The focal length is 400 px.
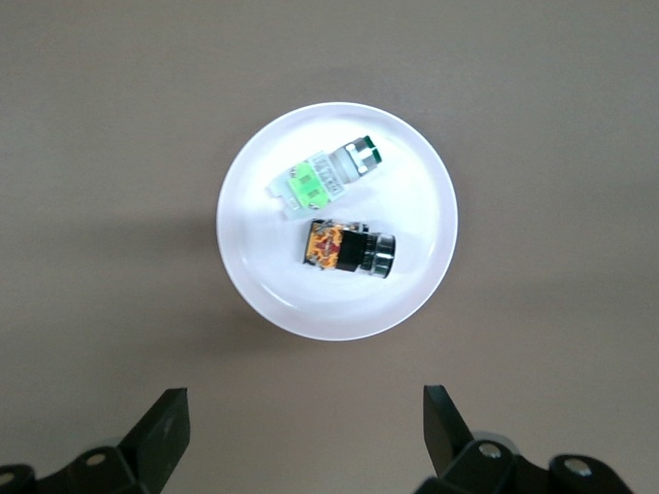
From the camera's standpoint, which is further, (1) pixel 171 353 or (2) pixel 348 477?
(2) pixel 348 477

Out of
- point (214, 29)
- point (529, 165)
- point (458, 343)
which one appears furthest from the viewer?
point (458, 343)

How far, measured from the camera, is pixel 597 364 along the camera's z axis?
0.358 m

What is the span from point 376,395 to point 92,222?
0.280 meters

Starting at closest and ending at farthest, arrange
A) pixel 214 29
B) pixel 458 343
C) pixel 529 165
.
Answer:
pixel 214 29 < pixel 529 165 < pixel 458 343

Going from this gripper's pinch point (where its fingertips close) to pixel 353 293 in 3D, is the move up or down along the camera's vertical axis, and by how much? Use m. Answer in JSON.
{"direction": "up", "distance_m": 0.022}

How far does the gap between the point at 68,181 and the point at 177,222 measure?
89mm

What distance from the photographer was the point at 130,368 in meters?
0.341

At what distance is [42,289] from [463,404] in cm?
37.6

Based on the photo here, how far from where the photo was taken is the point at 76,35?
0.290 metres

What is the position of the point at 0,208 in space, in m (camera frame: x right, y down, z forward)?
(-0.261, -0.032, 0.311)

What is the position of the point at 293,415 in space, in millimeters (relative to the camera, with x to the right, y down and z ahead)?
(-34, 149, 356)

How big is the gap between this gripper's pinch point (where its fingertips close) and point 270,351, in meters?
0.187

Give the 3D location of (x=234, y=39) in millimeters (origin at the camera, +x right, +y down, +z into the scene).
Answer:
(-73, -156, 294)

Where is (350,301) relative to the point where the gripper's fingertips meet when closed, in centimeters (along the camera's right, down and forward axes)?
(2.7, -1.6, 17.1)

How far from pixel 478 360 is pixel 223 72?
0.319 metres

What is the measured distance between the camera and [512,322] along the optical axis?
347 millimetres

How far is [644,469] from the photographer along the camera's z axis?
15.01 inches

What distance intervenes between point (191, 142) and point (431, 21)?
0.672 feet

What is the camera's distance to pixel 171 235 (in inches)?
12.63

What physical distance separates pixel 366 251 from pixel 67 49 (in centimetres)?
26.7

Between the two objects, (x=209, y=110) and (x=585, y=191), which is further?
(x=585, y=191)

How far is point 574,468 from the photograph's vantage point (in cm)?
9.4

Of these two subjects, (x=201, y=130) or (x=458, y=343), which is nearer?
(x=201, y=130)

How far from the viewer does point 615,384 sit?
0.362 metres

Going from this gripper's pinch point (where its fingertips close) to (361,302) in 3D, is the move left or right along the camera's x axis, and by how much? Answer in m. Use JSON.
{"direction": "right", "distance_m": 0.036}

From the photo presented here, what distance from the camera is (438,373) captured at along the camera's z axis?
1.159 ft
